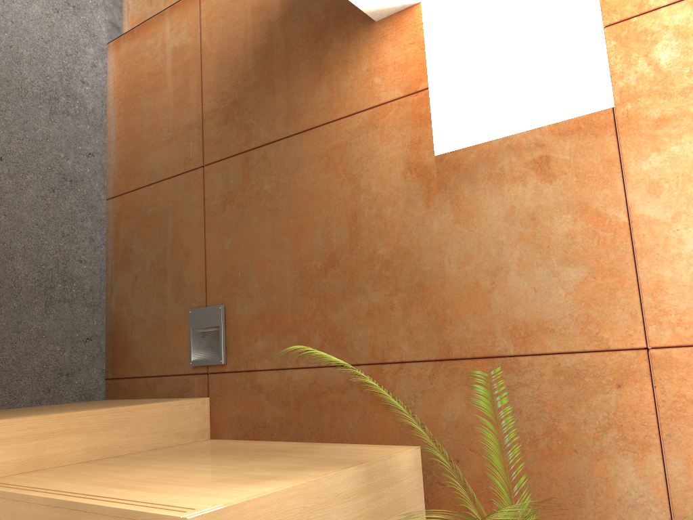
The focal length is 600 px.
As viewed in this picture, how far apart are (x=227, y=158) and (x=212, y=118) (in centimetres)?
24

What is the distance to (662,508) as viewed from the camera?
1613 mm

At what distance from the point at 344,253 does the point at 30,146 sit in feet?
5.89

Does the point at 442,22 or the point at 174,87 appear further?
the point at 174,87

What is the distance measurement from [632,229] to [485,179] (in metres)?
0.49

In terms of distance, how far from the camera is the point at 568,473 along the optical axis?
69.3 inches

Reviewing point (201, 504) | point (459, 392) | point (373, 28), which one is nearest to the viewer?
point (201, 504)

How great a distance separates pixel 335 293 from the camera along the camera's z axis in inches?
91.6

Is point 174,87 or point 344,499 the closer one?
point 344,499

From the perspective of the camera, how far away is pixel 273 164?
2.59 metres

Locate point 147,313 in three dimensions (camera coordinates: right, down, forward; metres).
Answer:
(-0.99, 0.27, 2.99)

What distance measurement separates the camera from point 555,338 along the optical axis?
1822mm

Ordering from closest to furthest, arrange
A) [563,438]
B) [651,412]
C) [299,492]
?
1. [299,492]
2. [651,412]
3. [563,438]

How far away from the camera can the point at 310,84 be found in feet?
8.24

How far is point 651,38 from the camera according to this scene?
1.75 m

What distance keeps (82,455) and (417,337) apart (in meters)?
1.27

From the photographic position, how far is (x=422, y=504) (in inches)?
79.0

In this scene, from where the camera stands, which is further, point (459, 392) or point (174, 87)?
point (174, 87)

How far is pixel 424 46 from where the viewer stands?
2202mm

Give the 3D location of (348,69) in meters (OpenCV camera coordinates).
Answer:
(0.01, -0.76, 2.40)

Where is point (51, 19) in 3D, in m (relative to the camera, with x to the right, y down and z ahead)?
(-1.57, -1.28, 3.20)

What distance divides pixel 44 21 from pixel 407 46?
209 centimetres

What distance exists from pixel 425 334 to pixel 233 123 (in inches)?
54.1
